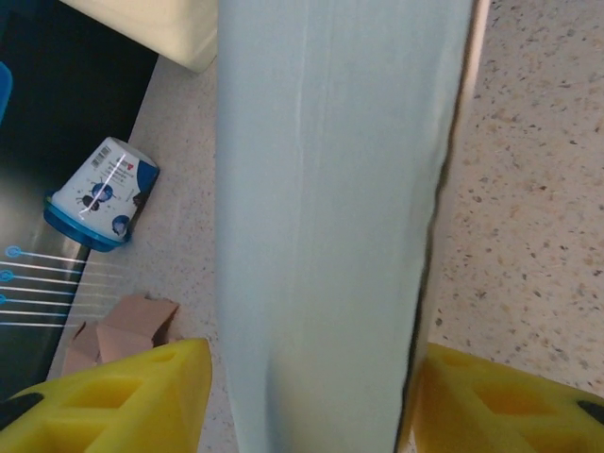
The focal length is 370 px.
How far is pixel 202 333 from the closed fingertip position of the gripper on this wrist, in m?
0.238

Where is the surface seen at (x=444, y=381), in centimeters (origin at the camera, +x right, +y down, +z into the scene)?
(2.7, 2.9, 6.9)

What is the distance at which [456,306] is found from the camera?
0.174m

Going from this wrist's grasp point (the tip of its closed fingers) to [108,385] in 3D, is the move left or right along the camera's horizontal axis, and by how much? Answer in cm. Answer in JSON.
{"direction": "left", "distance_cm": 3.9}

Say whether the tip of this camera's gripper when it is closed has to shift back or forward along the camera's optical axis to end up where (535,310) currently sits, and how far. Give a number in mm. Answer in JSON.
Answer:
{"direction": "forward", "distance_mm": 59}

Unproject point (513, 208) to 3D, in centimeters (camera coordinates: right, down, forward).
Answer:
(9.7, -0.8, 16.6)

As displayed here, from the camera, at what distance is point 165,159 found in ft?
1.422

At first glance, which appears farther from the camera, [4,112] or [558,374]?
[4,112]

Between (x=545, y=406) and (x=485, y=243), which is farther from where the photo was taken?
(x=485, y=243)

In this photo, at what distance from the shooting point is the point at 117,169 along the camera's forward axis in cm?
40.0

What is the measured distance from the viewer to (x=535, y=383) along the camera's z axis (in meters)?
0.068

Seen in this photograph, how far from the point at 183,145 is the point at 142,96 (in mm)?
225

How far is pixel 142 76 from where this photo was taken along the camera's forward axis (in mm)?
558

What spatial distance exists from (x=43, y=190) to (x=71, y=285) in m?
0.156

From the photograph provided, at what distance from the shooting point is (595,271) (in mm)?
141

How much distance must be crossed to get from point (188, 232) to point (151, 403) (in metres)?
0.312

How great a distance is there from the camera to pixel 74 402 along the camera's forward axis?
0.063 m

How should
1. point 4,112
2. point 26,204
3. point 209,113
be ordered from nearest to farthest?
point 209,113
point 4,112
point 26,204

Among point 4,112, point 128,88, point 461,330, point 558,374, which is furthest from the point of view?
point 128,88

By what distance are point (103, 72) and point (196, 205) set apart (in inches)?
12.44

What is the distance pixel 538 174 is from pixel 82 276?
1.947 ft

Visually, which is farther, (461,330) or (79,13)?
(79,13)

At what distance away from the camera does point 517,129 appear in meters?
0.172

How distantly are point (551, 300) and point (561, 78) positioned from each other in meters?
0.099

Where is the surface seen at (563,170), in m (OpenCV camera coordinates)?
(0.112, -0.024, 0.156)

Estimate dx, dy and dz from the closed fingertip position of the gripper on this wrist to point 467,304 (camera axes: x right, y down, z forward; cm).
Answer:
(7.6, 0.2, 7.8)

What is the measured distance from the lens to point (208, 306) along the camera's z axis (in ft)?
1.023
